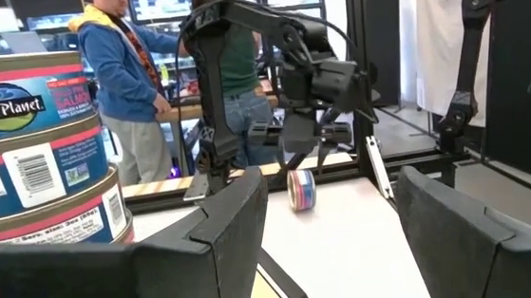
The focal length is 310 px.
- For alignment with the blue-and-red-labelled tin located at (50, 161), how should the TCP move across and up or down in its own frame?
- left by 15.3 cm; down by 2.0 cm
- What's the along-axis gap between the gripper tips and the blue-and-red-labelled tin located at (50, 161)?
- 5.9 cm
